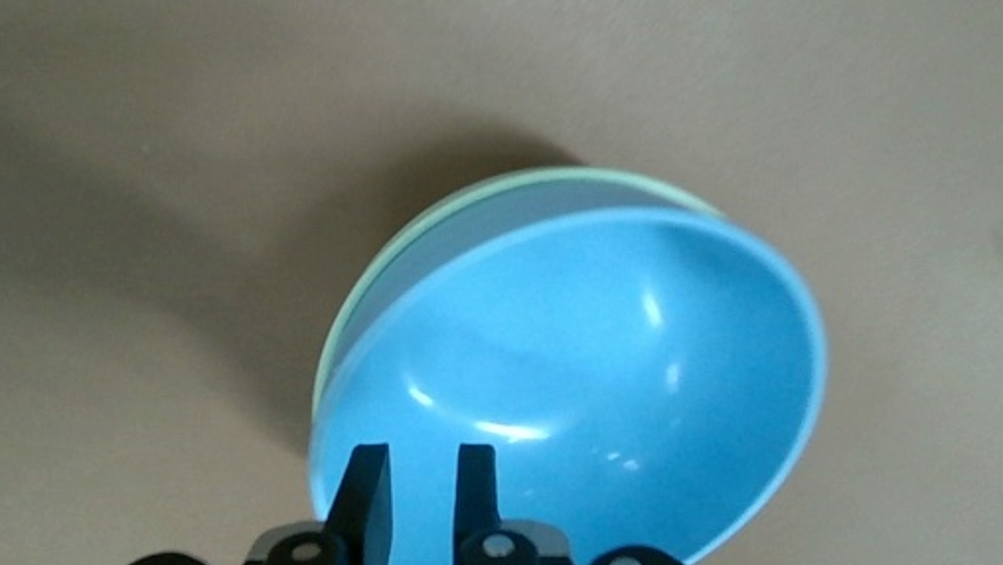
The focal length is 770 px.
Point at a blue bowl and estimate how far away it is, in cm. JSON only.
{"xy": [571, 319], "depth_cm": 24.8}
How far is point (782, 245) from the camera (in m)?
0.277
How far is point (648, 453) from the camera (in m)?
0.249
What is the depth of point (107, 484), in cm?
25.7
